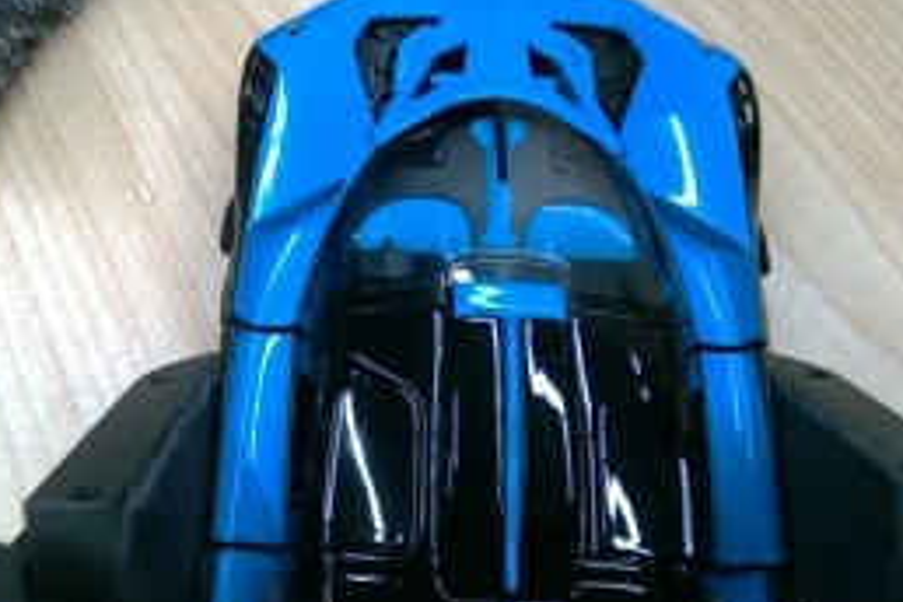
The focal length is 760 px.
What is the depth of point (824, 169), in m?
0.12
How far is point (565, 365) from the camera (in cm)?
7.8
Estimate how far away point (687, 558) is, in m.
0.07
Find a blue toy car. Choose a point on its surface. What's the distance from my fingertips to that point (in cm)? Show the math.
Where the fingertips would meet: pixel (474, 404), depth ~ 11.2 cm
Blue toy car: pixel (495, 565), depth ~ 7.4 cm
Forward = object depth - fingertip depth = 7.4 - 11.2 = -3.8 cm
Right of the fingertips ~ -0.1 cm
Down from the fingertips ~ 1.3 cm
Straight-line distance = sqrt(forward**2 + right**2 + down**2) = sqrt((-3.8)**2 + (-0.1)**2 + 1.3**2) = 4.0 cm
